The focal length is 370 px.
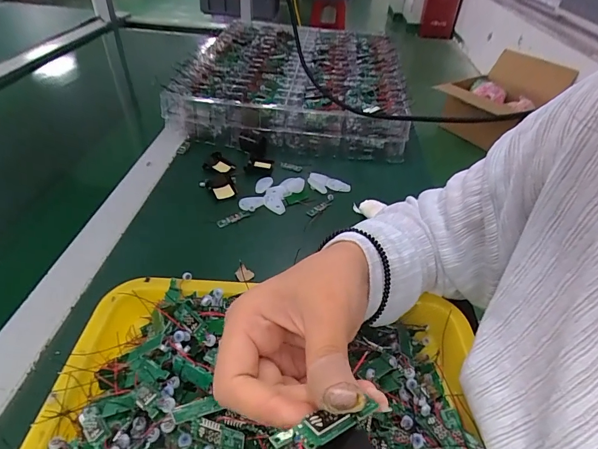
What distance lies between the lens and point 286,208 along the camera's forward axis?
19.85 inches

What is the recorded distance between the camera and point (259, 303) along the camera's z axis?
177 millimetres

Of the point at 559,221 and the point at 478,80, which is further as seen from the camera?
the point at 478,80

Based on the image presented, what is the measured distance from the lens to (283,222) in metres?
0.488

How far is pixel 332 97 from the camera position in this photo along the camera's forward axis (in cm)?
64.2

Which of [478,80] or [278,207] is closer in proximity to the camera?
[278,207]

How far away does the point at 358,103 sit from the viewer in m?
0.623

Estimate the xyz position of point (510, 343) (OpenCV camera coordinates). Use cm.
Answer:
(14.5, 8.1, 25.7)

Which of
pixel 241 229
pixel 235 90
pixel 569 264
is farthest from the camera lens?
pixel 235 90

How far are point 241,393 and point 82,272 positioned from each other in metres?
0.341

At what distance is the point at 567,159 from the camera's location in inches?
8.82

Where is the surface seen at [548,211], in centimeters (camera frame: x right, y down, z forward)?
(15.8, -0.8, 23.6)

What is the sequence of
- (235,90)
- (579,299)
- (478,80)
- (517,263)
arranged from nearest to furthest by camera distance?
(579,299) < (517,263) < (235,90) < (478,80)

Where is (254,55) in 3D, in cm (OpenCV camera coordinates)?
(-9.6, -36.9, 81.4)

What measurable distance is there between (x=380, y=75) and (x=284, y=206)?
15.90 inches

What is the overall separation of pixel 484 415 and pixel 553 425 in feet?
0.188

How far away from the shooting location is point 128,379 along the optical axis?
284mm

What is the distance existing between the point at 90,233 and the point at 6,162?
3.969 ft

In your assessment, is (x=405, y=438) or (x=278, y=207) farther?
(x=278, y=207)

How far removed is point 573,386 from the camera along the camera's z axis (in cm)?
20.0

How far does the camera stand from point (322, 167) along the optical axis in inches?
23.21

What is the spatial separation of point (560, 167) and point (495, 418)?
0.549ft

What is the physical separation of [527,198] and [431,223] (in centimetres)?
8.3
